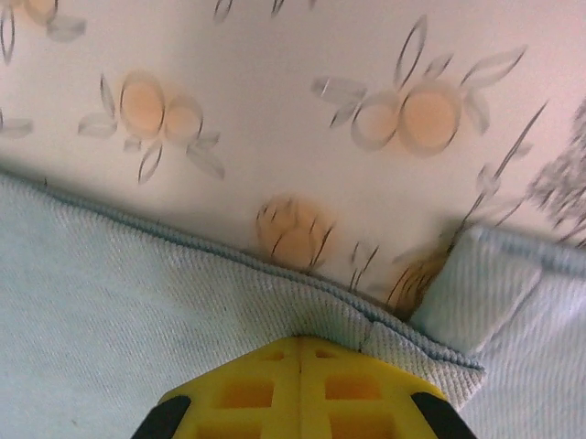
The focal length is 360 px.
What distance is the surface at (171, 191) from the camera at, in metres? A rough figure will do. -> 0.09 m.
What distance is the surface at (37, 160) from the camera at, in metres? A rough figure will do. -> 0.09 m.
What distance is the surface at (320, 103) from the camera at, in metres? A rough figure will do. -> 0.07 m.
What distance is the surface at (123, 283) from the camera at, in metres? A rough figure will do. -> 0.10 m.
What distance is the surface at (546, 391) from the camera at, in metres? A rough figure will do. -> 0.08 m.
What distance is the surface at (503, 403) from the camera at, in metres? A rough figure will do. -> 0.09 m.
